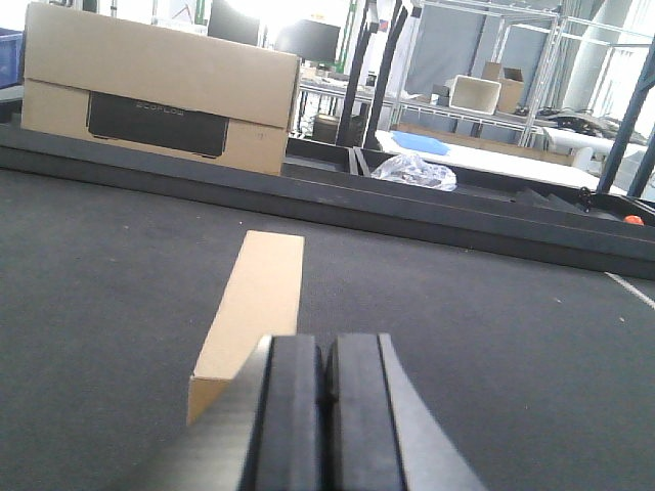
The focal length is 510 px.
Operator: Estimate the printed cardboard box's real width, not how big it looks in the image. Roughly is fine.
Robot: 22 cm
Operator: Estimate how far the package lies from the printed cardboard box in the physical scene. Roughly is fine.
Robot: 69 cm
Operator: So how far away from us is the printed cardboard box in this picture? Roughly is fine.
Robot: 91 cm
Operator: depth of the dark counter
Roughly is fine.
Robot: 67 cm
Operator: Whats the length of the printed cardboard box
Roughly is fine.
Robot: 46 cm
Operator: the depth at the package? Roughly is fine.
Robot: 34 cm
